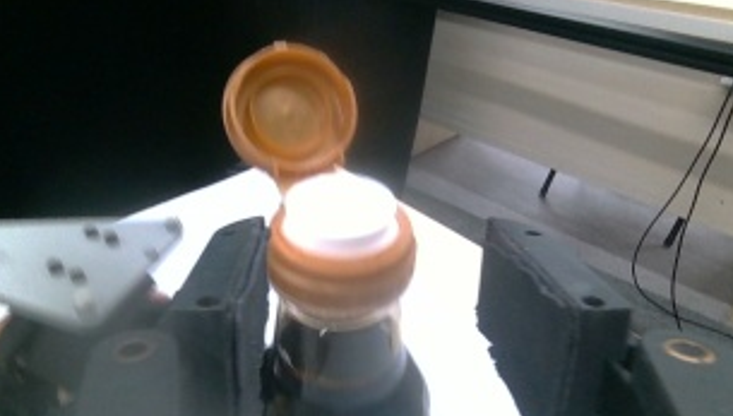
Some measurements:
The camera sees the spot at 27,61 at a depth of 33.8 inches.
From the lens, the spot at 183,102 is about 43.3 inches away.
Relative to the camera, the spot at 200,335 sits at a depth of 2.8 inches.
As for the spot at 147,75 and the spot at 344,34, the farther away is the spot at 344,34.
The direct distance between the spot at 49,183 and the spot at 147,75 works out to 11.5 inches.
The estimated depth of the spot at 49,183 from the camera is 39.2 inches.
In camera coordinates, the spot at 453,116 has a depth of 67.5 inches.
